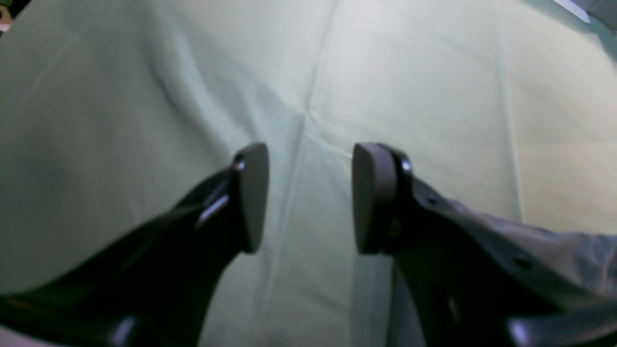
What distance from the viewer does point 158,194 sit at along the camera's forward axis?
21.1 centimetres

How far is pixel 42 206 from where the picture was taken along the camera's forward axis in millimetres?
193

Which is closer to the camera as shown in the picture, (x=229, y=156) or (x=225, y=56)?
(x=229, y=156)

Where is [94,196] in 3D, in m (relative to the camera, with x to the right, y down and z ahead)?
(-0.171, 0.016, 0.202)

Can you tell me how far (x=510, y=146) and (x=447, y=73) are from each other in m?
0.119

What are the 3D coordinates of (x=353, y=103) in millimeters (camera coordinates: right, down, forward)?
(43, -79, 287)

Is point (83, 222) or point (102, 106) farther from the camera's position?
point (102, 106)

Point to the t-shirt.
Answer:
(554,251)

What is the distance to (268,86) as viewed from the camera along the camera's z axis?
276 millimetres

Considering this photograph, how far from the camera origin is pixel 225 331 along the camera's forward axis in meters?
0.182

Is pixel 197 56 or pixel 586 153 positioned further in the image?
pixel 586 153

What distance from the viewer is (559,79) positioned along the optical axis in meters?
0.380

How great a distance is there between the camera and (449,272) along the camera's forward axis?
0.069 m

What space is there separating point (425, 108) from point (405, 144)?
6.2 cm

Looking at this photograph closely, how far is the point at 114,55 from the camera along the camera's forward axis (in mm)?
257

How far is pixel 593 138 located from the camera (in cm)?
34.1

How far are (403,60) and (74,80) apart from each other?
35.2 centimetres

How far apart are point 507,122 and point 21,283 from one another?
484mm
